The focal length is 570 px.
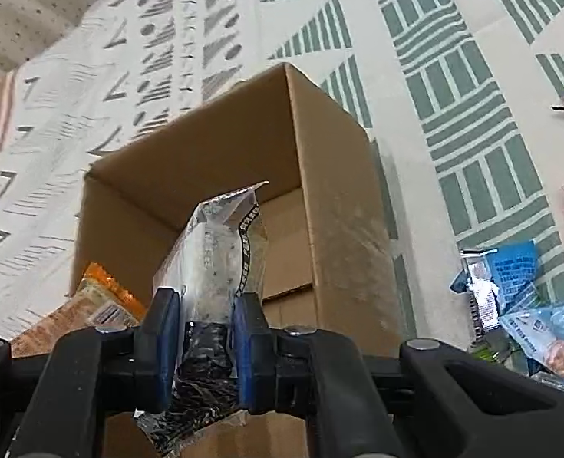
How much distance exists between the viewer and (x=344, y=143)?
0.287 metres

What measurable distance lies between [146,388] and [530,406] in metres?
0.062

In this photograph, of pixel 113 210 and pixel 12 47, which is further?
pixel 12 47

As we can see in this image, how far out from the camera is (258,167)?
1.124 feet

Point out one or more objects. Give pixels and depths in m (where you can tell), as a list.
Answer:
- box (339, 152): 0.277 m
- clear-wrapped snack (212, 255)

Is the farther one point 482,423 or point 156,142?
point 156,142

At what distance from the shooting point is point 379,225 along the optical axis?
0.932ft

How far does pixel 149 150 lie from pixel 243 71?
0.169 meters

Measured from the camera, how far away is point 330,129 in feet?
0.915

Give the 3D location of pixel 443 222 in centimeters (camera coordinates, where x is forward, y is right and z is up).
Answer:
(30.7, 8.9, 0.2)

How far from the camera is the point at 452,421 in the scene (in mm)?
71

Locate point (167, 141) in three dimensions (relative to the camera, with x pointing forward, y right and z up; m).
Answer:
(0.321, -0.065, 0.050)

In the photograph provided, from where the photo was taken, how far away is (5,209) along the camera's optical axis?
2.089ft

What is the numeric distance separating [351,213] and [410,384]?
0.175 m

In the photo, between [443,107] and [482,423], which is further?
[443,107]

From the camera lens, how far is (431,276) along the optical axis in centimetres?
29.7

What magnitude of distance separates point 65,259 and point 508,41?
0.407 meters

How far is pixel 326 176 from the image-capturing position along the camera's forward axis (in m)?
0.256
